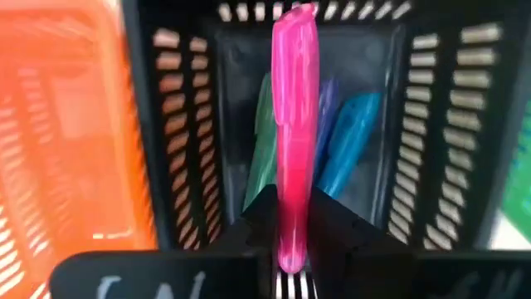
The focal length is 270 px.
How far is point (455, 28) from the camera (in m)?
0.09
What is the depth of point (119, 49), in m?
0.07
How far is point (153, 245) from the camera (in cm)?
9.1
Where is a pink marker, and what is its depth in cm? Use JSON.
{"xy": [295, 42], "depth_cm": 7.0}
